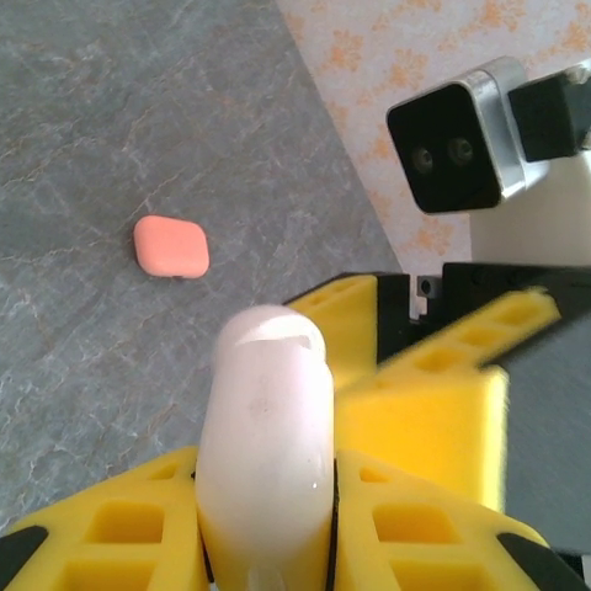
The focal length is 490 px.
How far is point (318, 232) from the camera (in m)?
0.532
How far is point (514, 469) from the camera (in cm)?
9.6
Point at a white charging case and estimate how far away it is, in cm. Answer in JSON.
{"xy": [267, 445], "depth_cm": 6.6}
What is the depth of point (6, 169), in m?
0.298
